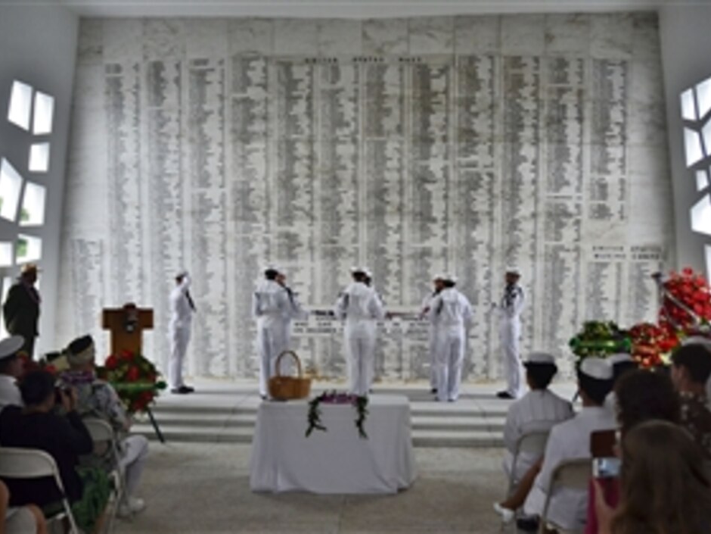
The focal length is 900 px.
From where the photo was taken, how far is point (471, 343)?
44.0ft

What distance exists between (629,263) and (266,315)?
5407mm

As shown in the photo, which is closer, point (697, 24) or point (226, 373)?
point (697, 24)

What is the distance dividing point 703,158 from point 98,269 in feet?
29.1

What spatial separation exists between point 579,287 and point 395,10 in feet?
16.1

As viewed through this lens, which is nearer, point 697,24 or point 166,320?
point 697,24

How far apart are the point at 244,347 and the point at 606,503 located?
1100 centimetres

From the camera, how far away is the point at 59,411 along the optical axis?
5.15 metres

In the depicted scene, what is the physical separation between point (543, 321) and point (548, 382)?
24.6 ft

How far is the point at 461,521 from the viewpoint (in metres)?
6.58

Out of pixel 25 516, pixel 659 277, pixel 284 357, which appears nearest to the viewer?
pixel 25 516

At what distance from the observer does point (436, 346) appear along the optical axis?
39.3ft

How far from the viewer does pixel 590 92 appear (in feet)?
43.7

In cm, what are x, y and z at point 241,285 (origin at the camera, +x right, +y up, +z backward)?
(-172, -27, -1361)

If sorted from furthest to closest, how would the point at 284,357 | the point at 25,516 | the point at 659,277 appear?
the point at 284,357 > the point at 659,277 > the point at 25,516

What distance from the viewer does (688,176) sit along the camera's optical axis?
1236cm

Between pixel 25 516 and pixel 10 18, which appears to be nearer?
pixel 25 516

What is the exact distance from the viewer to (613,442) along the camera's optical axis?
3.57 metres

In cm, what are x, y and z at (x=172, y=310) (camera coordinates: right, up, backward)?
(-255, -61, -1253)

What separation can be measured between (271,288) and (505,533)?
6.29m

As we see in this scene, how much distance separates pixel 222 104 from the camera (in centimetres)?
1363

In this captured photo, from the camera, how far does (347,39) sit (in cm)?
1352

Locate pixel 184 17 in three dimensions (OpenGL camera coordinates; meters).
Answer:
(-2.59, 3.79, -13.64)
